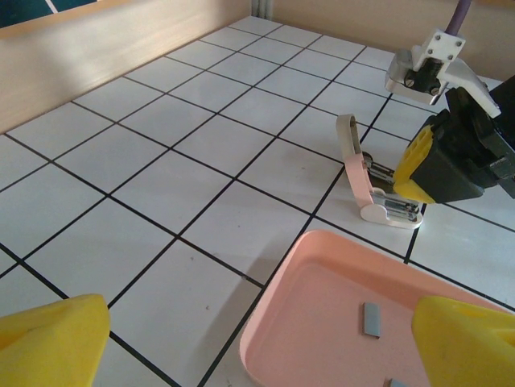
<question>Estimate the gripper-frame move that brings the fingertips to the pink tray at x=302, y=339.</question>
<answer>Right: 3.5cm, down: 13.9cm and forward: 10.4cm.</answer>
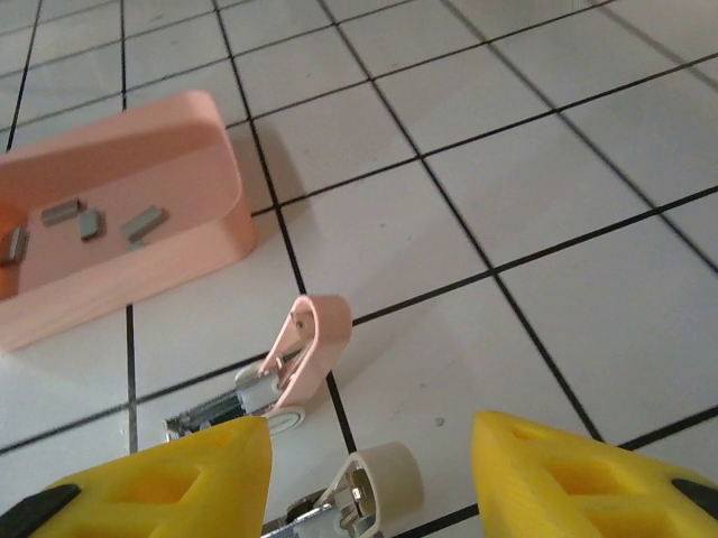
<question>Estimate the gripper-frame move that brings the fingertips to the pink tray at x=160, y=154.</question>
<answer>Left: 14.6cm, up: 0.8cm and forward: 25.4cm.</answer>
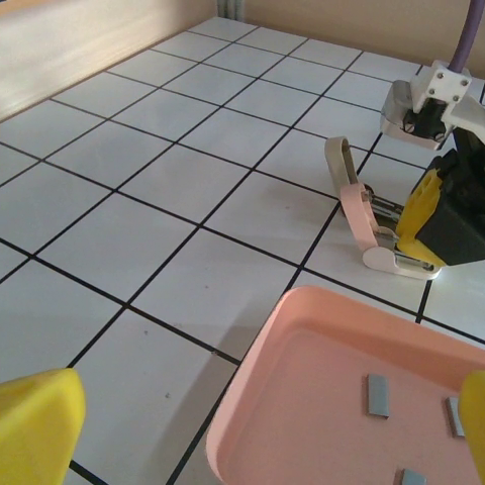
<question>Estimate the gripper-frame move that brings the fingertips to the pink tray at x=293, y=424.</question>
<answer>Right: 1.5cm, down: 13.5cm and forward: 10.1cm.</answer>
